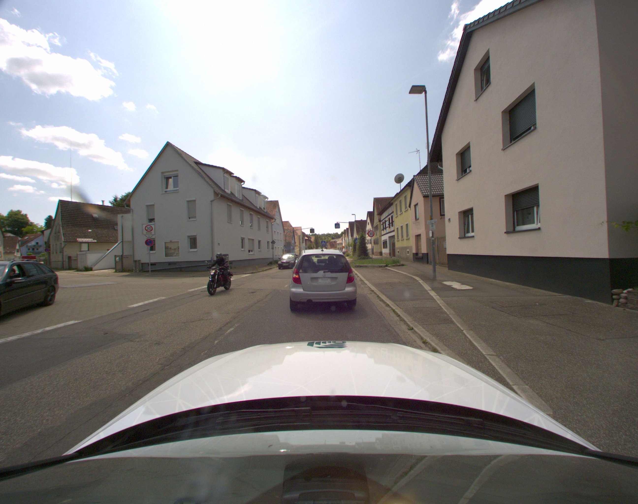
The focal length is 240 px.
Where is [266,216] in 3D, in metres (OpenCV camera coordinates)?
(-7.75, -4.59, 32.77)

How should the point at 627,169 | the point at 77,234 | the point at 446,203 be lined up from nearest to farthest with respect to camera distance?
the point at 627,169 < the point at 446,203 < the point at 77,234

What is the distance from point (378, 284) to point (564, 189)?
21.3ft

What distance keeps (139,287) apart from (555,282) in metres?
15.4

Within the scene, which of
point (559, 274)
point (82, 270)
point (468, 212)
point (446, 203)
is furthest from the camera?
point (82, 270)

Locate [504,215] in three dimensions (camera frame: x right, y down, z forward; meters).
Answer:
(6.21, -1.18, 8.20)

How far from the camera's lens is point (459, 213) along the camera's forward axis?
458 inches

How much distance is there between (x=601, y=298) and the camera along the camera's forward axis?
16.8 feet

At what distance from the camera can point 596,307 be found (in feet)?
15.7

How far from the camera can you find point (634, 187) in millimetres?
4955

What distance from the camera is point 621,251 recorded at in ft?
16.3

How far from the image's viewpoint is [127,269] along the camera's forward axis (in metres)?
22.3

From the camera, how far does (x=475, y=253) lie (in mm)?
10115

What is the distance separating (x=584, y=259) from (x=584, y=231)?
62cm

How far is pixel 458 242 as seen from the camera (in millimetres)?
11746

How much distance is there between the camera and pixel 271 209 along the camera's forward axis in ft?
127

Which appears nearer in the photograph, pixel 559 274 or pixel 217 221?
pixel 559 274

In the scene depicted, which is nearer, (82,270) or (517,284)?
(517,284)

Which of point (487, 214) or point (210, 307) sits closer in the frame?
point (210, 307)

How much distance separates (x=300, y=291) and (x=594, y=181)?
6.90 m

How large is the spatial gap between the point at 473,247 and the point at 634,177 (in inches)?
217

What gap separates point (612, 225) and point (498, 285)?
333 cm

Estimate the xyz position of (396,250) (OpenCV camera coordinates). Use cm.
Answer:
(903, -1, 2947)
